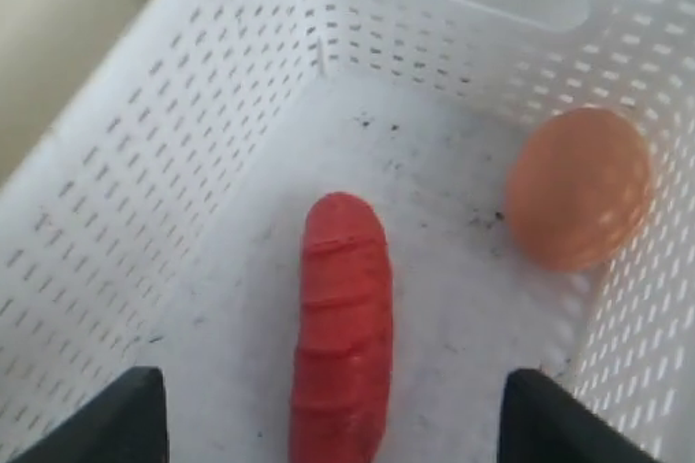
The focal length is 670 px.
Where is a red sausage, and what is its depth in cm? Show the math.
Pixel: (344, 344)
Opposite edges: (298, 344), (392, 351)
Size in pixels = sqrt((392 - 298)**2 + (351 - 344)**2) = 94 px
True size ~ 2.7 cm
Distance from the camera = focal length * true size / size in pixels = 670 * 2.7 / 94 = 19.2 cm
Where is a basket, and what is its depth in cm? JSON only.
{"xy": [383, 65], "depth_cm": 25.4}
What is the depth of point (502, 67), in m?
0.231
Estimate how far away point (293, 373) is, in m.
0.210
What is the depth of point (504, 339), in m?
0.214
